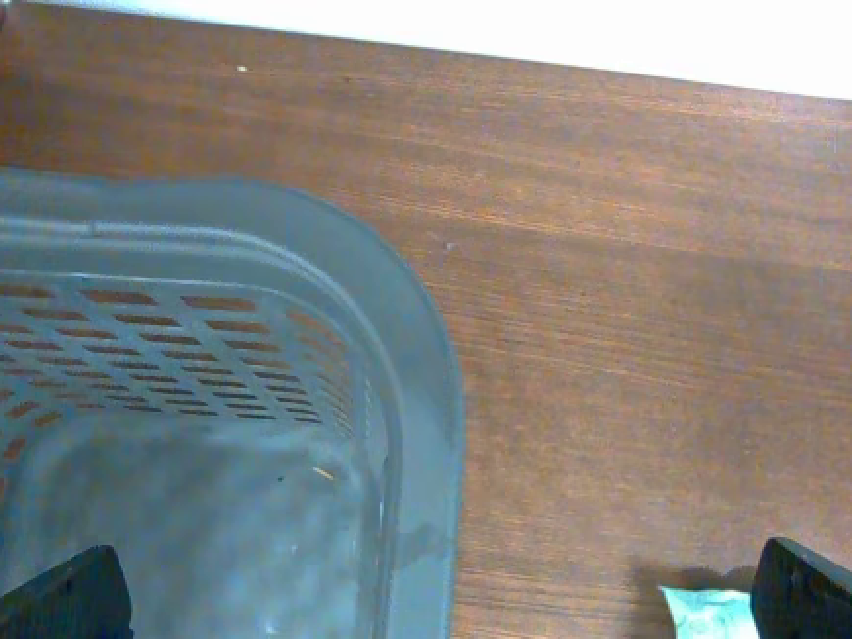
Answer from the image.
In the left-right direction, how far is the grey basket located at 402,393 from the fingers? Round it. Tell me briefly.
Just about 1 centimetre left.
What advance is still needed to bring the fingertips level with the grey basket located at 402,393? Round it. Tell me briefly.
7 centimetres forward.
